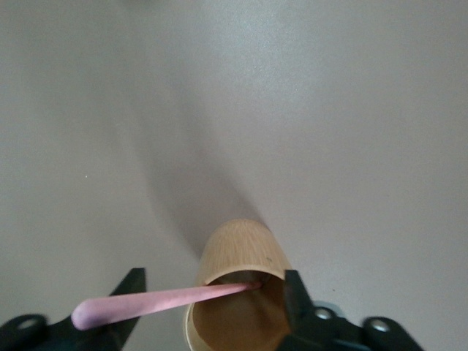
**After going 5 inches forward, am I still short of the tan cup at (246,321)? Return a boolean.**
false

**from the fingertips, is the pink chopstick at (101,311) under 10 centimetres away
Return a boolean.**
true

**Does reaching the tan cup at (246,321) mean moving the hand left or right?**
It's right for the tan cup at (246,321).

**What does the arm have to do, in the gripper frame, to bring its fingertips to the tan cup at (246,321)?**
The gripper should go 0.8 inches right, 2.7 inches down and 2.4 inches forward.

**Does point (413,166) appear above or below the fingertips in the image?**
Point (413,166) appears above the fingertips in the image.

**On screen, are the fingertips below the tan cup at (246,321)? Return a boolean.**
False.

